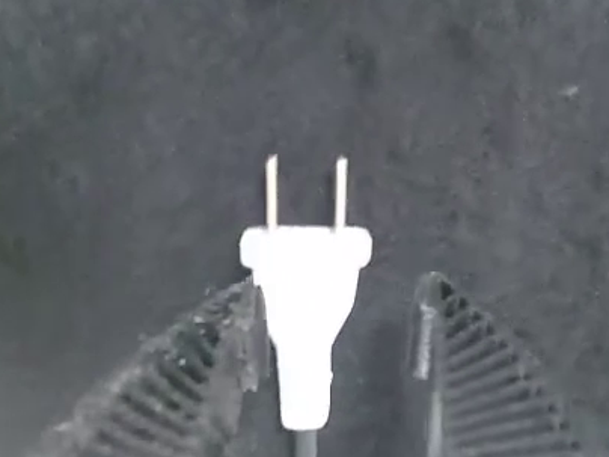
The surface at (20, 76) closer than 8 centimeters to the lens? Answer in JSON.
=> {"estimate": false}
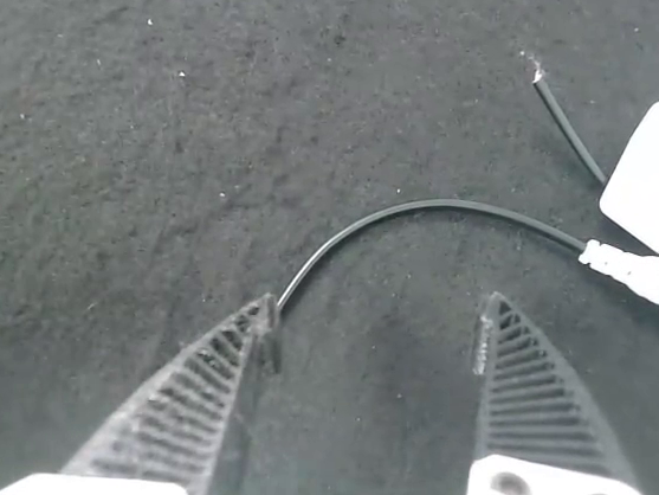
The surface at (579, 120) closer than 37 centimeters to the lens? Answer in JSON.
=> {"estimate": true}
